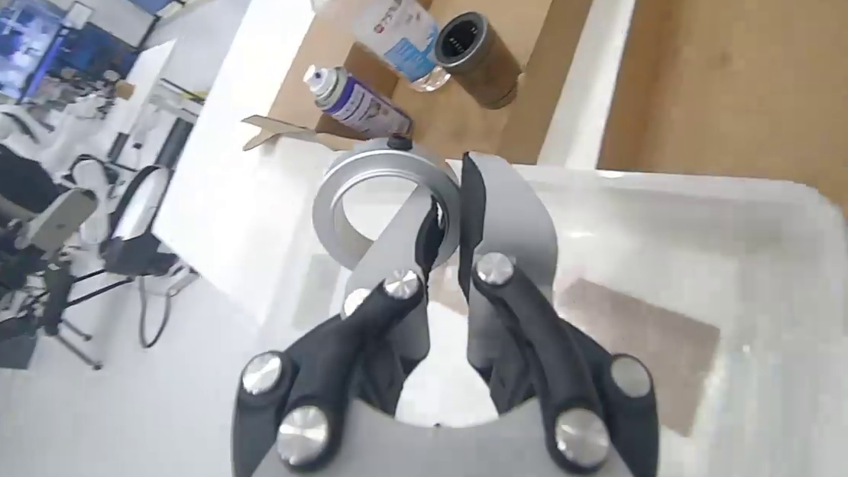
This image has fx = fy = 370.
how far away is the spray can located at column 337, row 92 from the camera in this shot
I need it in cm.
31.4cm
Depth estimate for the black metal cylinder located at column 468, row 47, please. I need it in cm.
30.7cm
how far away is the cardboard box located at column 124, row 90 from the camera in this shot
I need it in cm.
229.6cm
